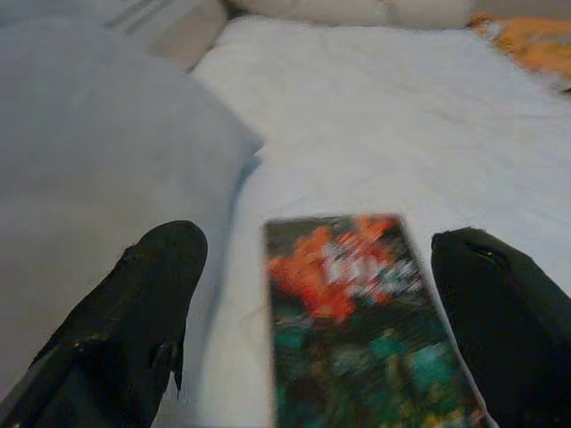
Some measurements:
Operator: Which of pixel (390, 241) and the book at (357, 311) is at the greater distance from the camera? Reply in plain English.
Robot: Pixel (390, 241) is further away.
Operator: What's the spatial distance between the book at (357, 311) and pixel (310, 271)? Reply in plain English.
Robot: It comes to 51 millimetres.
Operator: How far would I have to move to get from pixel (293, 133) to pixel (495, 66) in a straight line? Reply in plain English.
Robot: approx 590 millimetres
